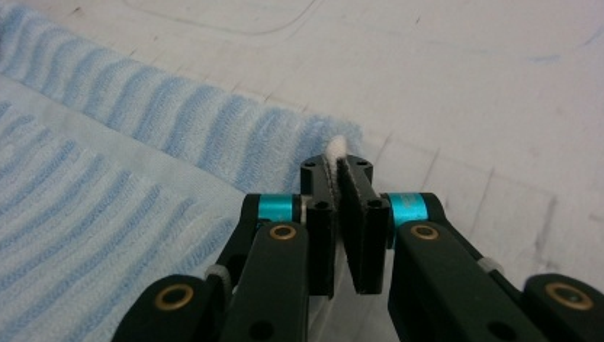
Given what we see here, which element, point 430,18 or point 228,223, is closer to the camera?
point 228,223

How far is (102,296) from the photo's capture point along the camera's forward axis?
0.113 metres

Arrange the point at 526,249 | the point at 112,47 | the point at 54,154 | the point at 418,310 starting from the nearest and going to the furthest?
the point at 418,310 → the point at 526,249 → the point at 54,154 → the point at 112,47

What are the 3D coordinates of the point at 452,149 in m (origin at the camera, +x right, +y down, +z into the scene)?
(0.057, -0.008, 0.119)

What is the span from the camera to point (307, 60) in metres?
0.155

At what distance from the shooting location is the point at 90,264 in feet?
0.392

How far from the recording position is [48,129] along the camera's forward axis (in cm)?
16.3

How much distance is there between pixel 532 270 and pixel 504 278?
4.6 centimetres

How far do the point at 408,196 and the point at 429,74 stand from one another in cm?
8.1

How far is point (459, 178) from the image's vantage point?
0.371 feet

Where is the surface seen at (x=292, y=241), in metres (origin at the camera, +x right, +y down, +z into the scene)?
(-0.002, 0.015, 0.065)

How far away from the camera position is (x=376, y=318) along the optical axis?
95 mm

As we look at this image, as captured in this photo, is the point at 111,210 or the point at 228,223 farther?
the point at 111,210

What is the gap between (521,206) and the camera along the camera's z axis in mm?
105

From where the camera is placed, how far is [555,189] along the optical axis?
0.106 meters

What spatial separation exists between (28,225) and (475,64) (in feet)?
0.670

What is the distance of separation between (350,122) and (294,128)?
29 mm

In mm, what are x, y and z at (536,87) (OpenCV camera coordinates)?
(94, -34, 126)

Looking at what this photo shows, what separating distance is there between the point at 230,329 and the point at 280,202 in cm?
4.0

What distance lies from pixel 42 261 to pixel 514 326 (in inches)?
6.09

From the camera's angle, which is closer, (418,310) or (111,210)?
(418,310)

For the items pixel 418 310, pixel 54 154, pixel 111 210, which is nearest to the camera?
pixel 418 310

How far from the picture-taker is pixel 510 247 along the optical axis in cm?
10.0
